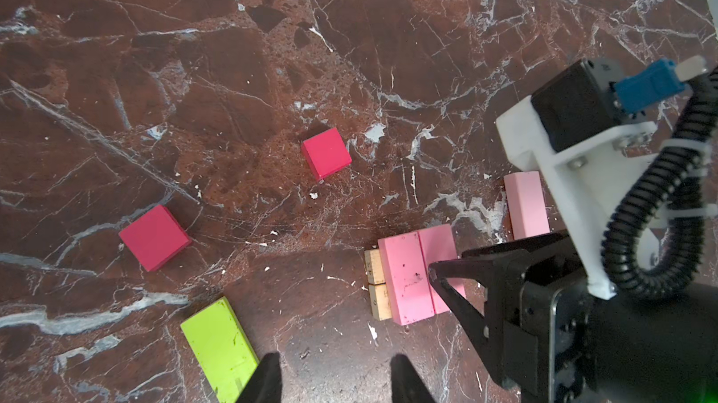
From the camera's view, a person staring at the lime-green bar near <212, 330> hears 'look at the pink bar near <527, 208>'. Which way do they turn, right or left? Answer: Right.
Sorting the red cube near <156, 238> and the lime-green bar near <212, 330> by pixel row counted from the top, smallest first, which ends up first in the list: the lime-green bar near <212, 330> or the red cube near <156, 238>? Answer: The red cube.
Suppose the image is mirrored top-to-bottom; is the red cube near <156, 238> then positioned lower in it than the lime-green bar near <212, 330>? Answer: Yes.
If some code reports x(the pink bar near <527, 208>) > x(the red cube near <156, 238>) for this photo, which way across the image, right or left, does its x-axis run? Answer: Right.
